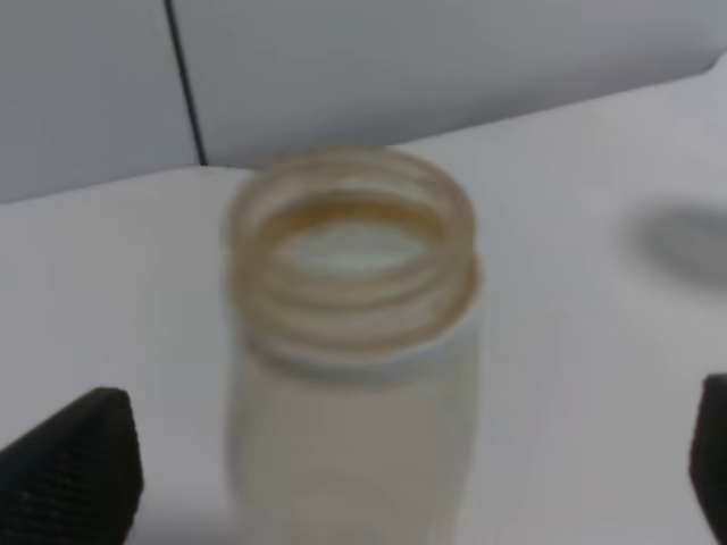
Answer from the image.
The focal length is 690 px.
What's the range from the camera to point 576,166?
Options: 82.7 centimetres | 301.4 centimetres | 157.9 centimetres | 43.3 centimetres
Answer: 43.3 centimetres
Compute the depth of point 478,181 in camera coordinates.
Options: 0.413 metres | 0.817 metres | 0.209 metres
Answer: 0.413 metres
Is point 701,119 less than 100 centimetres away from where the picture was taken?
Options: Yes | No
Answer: Yes
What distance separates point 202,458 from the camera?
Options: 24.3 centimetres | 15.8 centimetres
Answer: 24.3 centimetres
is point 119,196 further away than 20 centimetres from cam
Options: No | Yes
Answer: Yes
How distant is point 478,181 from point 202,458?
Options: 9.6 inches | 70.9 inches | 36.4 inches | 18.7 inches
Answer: 9.6 inches
